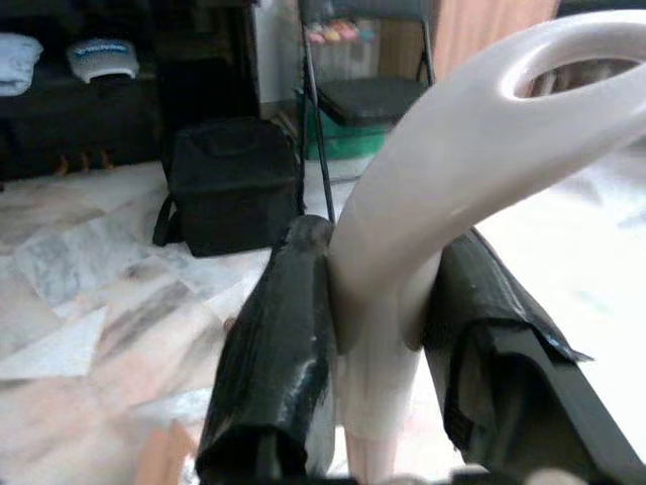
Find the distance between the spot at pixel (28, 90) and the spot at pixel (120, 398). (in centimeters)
approx 84.3 centimeters
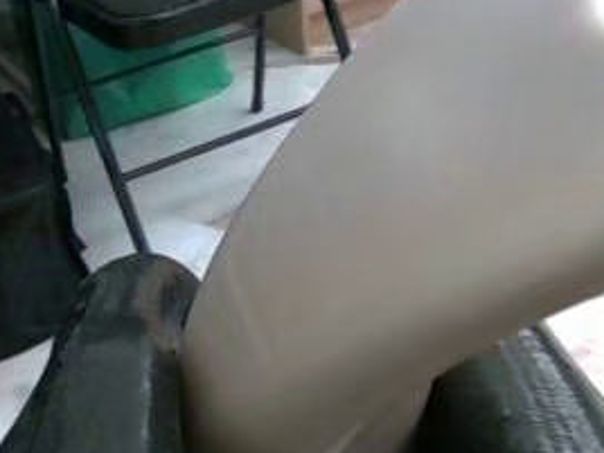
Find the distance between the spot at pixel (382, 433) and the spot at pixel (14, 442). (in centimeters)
approx 2.8 centimeters
